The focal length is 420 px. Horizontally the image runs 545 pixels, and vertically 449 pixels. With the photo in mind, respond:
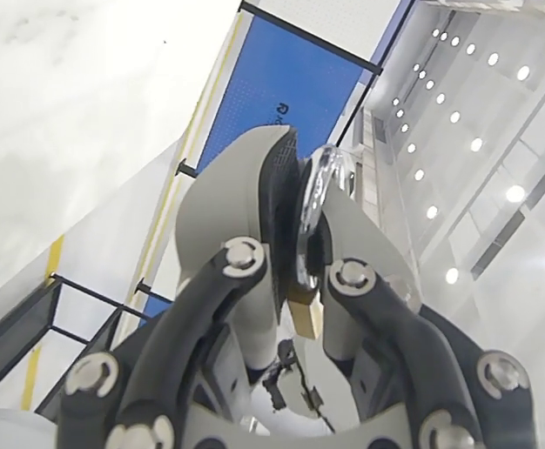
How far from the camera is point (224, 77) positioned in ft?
10.915

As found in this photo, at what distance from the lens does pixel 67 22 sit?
0.827 feet

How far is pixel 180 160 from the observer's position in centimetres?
386.8

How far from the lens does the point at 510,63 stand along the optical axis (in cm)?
847.7

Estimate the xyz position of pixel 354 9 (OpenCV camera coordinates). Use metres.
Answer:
(0.592, -1.560, 2.836)

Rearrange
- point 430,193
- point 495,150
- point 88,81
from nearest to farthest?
point 88,81 → point 495,150 → point 430,193

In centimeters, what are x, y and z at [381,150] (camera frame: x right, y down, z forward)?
(269.4, -180.2, 1004.0)

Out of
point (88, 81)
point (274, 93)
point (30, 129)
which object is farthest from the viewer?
point (274, 93)

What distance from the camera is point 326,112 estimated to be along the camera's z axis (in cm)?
329.9

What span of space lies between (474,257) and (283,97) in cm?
651.9

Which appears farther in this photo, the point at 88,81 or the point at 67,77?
the point at 88,81

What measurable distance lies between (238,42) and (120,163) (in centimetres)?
297.0

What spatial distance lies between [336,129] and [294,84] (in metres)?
0.500

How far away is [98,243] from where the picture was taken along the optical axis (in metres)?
3.071

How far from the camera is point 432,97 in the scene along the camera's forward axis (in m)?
9.814

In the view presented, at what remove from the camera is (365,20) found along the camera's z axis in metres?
2.867

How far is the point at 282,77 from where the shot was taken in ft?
10.549

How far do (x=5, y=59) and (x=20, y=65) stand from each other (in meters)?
0.016

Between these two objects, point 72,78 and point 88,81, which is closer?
point 72,78

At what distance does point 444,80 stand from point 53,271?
32.074ft

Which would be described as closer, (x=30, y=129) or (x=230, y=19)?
(x=30, y=129)

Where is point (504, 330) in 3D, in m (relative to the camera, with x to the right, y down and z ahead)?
(4.239, 1.953, 7.518)

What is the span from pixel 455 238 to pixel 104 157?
903.8 cm
